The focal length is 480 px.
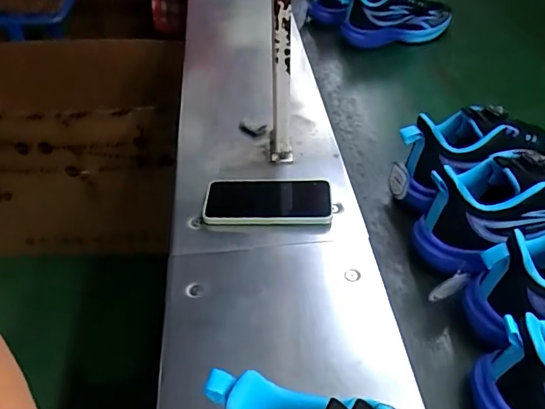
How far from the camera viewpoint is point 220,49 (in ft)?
3.543

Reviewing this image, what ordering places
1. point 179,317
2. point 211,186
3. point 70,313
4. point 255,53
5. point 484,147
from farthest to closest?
1. point 70,313
2. point 255,53
3. point 211,186
4. point 484,147
5. point 179,317

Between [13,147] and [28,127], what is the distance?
92 millimetres

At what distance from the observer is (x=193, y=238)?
0.585 m

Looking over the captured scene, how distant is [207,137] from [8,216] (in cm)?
108.3

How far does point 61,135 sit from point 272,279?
2.957ft

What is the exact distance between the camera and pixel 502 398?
0.410 m

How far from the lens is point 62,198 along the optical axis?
4.477 feet

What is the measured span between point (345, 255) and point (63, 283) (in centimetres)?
97.9

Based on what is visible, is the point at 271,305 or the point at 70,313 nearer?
the point at 271,305

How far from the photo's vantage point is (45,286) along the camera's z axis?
1.287m

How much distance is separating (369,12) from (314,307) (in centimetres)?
65.0

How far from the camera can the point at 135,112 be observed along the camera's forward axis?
3.905 ft

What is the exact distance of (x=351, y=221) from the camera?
61.2 centimetres

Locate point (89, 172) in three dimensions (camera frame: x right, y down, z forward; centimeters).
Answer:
(-48.9, -8.5, 127.7)

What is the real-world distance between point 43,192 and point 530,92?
1.328 meters

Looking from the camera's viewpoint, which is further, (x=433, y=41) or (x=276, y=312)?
(x=433, y=41)

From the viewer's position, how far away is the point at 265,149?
0.705m

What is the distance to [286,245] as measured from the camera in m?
0.581

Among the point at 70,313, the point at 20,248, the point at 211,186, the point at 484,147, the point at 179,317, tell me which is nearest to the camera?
the point at 179,317

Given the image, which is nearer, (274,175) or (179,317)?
(179,317)

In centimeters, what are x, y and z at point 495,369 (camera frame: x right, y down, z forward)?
(18.9, 14.0, 41.3)

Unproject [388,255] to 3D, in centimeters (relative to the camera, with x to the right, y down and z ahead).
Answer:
(13.8, 6.1, 57.9)
